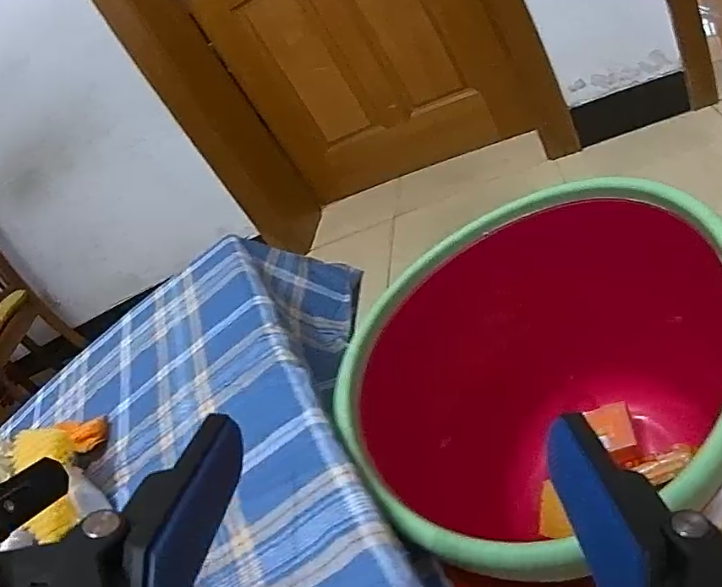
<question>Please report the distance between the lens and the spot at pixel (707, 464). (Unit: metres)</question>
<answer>It's roughly 0.168 metres from the lens.</answer>
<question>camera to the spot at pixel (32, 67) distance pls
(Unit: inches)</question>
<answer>The camera is 49.6 inches from the spot at pixel (32, 67).</answer>
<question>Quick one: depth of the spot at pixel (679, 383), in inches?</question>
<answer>I'd estimate 14.4 inches.</answer>
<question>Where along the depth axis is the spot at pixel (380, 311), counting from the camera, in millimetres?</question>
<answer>It's about 343 millimetres away.</answer>
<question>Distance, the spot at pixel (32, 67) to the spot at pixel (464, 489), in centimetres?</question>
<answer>About 164.5 centimetres, straight-line.</answer>
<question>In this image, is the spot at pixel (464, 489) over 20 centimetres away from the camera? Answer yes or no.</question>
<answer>yes</answer>
